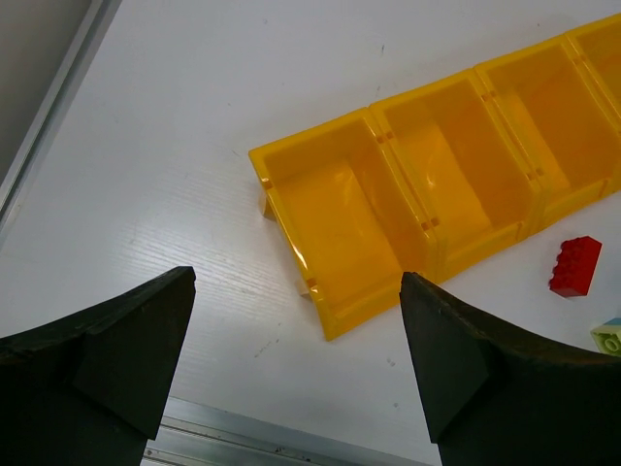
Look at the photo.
Query: For this image, determine the depth of the point at (x=256, y=80).
A. 42cm B. 77cm C. 23cm
Result: A
Query: How far away from the viewer does the point at (x=132, y=176) sit?
A. 24cm B. 38cm C. 15cm
Result: B
Query: Is the point at (x=418, y=115) less than 80cm from the camera?
A. Yes B. No
Result: A
Query: Work out how far the point at (x=490, y=213) is from the point at (x=418, y=115).
A. 13cm B. 3cm C. 6cm D. 1cm
Result: A
Query: depth from camera for the point at (x=351, y=118)
A. 19cm B. 34cm
Result: B
